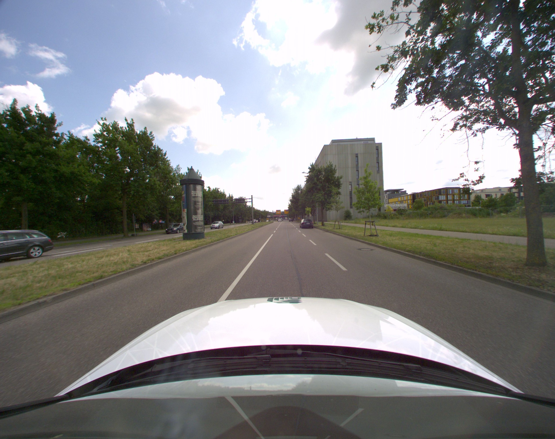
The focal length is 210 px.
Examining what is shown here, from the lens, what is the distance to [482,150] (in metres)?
7.69

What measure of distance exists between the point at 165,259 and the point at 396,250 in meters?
9.22

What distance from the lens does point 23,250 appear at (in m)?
10.1

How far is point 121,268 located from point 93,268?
738mm

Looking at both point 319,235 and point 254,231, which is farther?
point 254,231

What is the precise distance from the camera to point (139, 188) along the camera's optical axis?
74.1 feet

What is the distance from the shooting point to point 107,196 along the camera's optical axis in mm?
28629

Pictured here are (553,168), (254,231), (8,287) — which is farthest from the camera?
(254,231)

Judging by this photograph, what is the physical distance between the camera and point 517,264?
534cm

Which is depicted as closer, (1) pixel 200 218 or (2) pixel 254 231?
(1) pixel 200 218

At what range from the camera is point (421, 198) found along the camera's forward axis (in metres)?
62.0

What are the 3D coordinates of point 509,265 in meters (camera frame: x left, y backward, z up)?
(-5.83, -5.30, -1.19)

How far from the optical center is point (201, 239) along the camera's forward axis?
42.0ft

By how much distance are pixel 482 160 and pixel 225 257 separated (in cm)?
1035

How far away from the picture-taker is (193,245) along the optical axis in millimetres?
10883

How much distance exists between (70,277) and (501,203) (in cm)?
9357

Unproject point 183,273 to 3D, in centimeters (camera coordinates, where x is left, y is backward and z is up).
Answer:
(275, -584, -154)

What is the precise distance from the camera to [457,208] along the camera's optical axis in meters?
50.6

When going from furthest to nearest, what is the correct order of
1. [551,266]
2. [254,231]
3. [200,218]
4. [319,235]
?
[254,231], [319,235], [200,218], [551,266]

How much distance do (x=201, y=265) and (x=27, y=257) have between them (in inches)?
461

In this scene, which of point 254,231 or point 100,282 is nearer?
point 100,282

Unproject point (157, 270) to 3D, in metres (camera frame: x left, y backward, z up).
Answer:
(3.74, -6.29, -1.56)

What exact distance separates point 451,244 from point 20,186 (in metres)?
27.2
